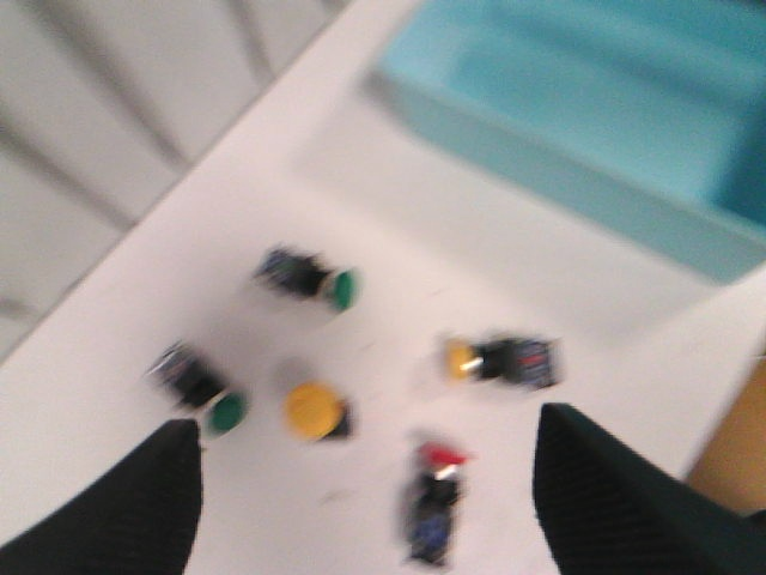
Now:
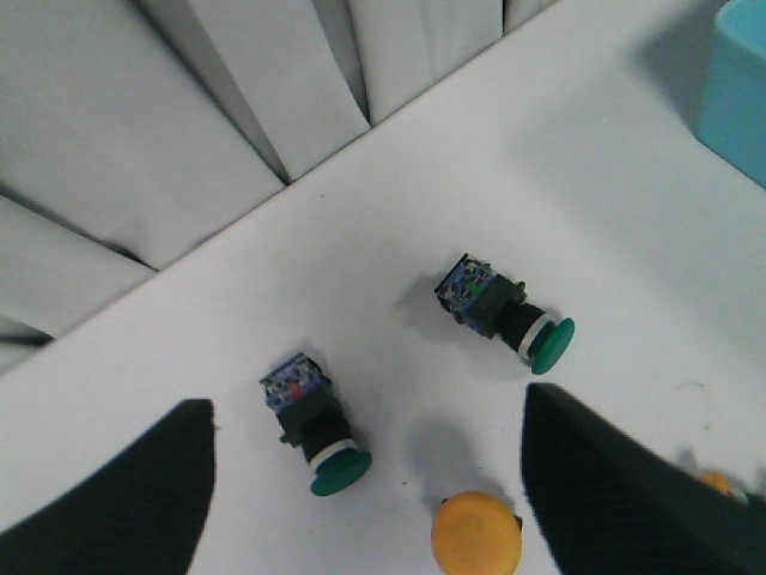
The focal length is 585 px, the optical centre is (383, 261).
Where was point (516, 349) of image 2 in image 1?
[324, 296]
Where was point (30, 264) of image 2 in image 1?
out of view
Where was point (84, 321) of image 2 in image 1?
out of view
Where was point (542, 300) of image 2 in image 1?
[338, 261]
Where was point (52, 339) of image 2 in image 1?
out of view
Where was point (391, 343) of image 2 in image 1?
[242, 321]
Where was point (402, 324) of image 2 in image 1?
[247, 305]
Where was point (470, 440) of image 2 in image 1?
[311, 367]
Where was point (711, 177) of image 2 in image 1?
[426, 154]
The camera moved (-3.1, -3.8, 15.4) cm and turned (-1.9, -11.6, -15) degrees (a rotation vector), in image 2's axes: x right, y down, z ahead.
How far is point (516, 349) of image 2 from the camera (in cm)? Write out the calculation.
Match in image 1: (324, 296)
Lens distortion: small
With the camera's turn undone = (324, 296) rotated by (1.9, 11.6, 15) degrees = (437, 276)
Parallax in x = 437 - 516 = -79 px
Pixels from centre = 437 - 383 = 54 px
Depth = (focal length * move right - pixels from centre * move ahead) / parallax = (585 * (-3.1) - 54 * 15.4) / (-79) = (-1813.5 - 831.6) / (-79) = -2645.1 / (-79) = 33.5 cm
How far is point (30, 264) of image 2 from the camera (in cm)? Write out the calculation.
Match in image 1: out of view, so can't triangulate
Depth ≈ 34.0 cm
